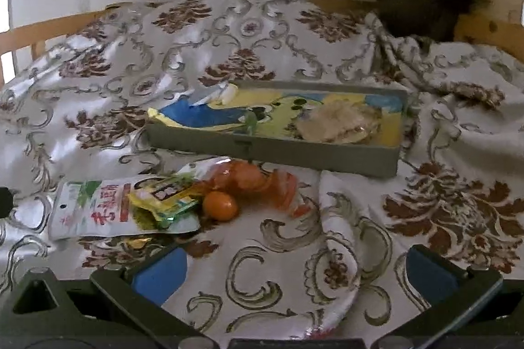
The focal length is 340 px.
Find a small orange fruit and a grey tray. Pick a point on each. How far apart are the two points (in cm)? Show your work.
Small orange fruit: at (220, 206), depth ≈ 31.8 cm
Grey tray: at (274, 152), depth ≈ 39.9 cm
Offset across the image ≈ 7.1 cm
Depth offset = 39.9 - 31.8 = 8.1 cm
Straight-line distance = sqrt(offset across the image^2 + depth offset^2) = sqrt(7.1^2 + 8.1^2) = 10.8 cm
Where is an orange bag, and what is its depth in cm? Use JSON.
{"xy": [251, 183], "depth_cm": 33.1}
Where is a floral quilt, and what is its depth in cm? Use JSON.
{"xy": [451, 197], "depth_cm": 33.1}
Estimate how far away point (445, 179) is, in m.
0.375
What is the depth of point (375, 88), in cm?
57.2
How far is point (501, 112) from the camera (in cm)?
39.2
